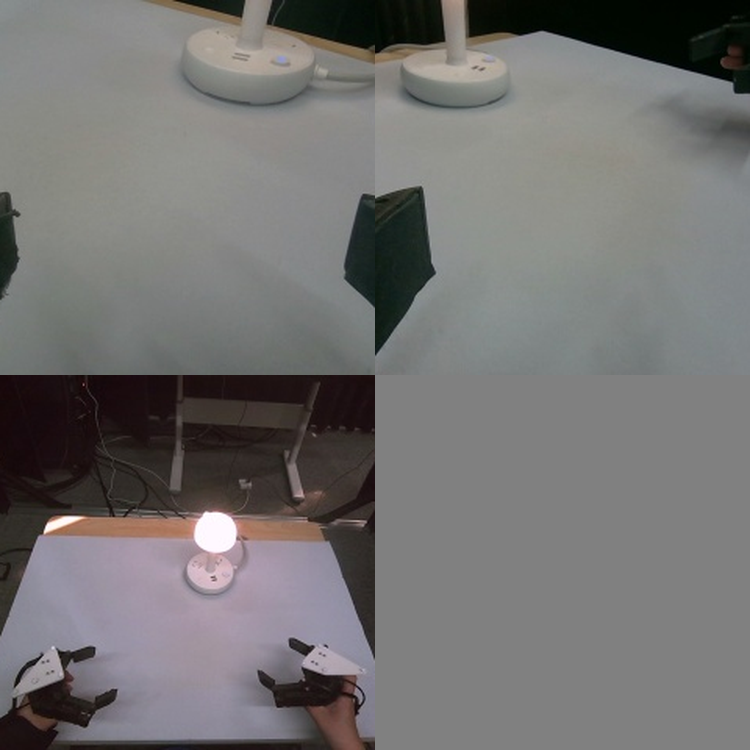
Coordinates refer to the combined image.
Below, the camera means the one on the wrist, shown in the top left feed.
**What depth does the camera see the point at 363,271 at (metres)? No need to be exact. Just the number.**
0.08

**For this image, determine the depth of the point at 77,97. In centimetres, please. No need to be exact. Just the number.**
29

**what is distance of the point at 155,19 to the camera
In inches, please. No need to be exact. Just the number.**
18

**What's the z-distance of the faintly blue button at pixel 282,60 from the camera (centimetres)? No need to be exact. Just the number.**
29

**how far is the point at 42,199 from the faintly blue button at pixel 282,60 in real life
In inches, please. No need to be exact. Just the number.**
9

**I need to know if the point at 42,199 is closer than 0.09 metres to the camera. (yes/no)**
no

